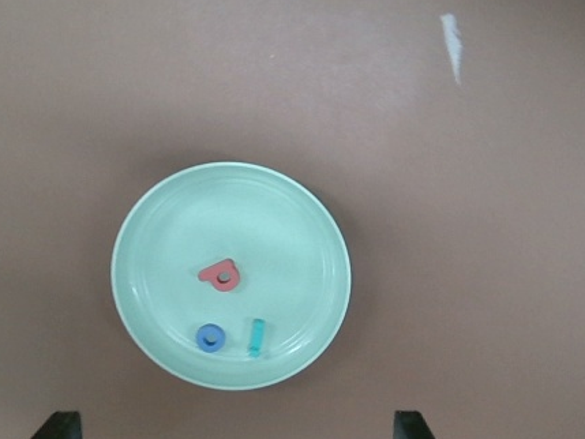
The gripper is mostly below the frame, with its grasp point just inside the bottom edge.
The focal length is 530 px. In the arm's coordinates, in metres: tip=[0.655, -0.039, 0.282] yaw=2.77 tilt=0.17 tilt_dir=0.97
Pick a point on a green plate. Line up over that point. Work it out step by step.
Green plate: at (248, 216)
Going straight down, the gripper lands at: (273, 210)
Gap right in the picture ≈ -0.021 m
Gap up in the picture ≈ -0.005 m
Picture right, in the arm's axes = (cos(yaw), sin(yaw)) = (cos(2.77), sin(2.77)) = (-0.932, 0.363)
Picture up, in the arm's axes = (-sin(yaw), cos(yaw)) = (-0.363, -0.932)
Move = gap right × picture right + gap up × picture up = -0.021 × (-0.932, 0.363) + (-0.005) × (-0.363, -0.932) = (0.021, -0.003) m
Goal = tip + move = (0.655, -0.039) + (0.021, -0.003) = (0.676, -0.042) m
Distance to move = √(0.021² + (-0.003)²) = 0.021 m
Lined up before moving (within 0.02 m)? 0.021 ≥ 0.02, so no
